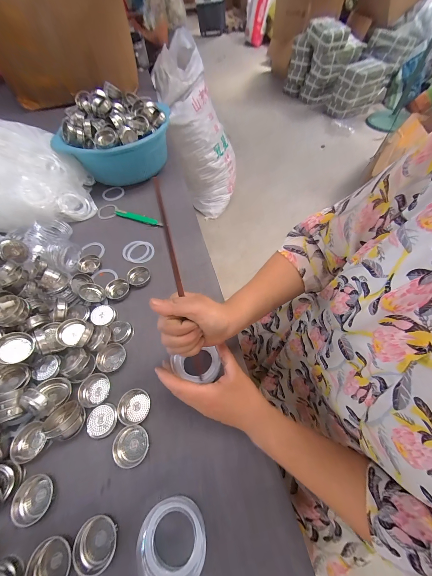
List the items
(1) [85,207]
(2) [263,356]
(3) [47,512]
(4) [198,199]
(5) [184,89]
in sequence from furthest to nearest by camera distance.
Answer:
(4) [198,199] → (5) [184,89] → (1) [85,207] → (2) [263,356] → (3) [47,512]

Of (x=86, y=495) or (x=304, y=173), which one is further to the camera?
(x=304, y=173)

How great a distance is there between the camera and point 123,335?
0.370 metres

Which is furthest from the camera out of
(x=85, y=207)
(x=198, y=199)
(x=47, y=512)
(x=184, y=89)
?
(x=198, y=199)

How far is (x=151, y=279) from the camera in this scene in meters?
0.441

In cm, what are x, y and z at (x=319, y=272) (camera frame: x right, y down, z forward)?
(14.7, -2.3, 31.2)

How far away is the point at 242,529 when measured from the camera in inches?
9.46

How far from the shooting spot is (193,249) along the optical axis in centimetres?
47.1

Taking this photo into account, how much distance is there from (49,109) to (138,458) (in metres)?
1.369

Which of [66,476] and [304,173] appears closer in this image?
[66,476]

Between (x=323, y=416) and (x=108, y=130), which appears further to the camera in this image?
(x=108, y=130)

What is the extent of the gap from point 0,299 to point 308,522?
595mm

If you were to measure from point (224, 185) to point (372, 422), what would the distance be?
1526mm

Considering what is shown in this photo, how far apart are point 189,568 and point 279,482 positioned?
122 millimetres

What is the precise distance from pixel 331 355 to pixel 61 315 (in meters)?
0.417

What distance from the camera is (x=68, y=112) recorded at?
56.3 centimetres

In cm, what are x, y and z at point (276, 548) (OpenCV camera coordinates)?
(6.5, 27.8, 23.4)

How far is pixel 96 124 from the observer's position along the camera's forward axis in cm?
52.3

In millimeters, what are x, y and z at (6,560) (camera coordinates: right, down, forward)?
(-229, 297, 239)

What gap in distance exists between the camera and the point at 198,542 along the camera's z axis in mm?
231

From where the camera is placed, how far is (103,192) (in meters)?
0.597

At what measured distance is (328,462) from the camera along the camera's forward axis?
0.223 meters

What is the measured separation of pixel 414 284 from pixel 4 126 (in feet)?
2.738
